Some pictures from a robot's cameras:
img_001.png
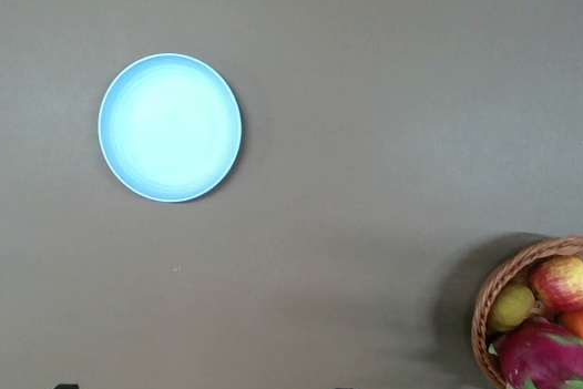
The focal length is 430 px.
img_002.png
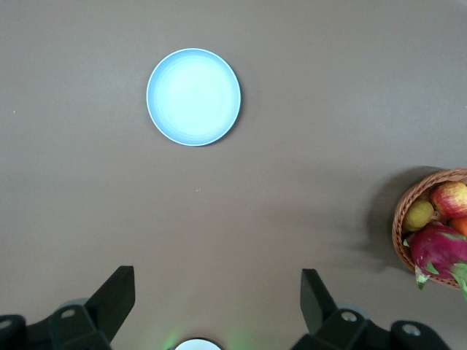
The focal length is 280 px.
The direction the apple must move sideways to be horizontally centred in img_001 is left.
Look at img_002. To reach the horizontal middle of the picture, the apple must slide left.
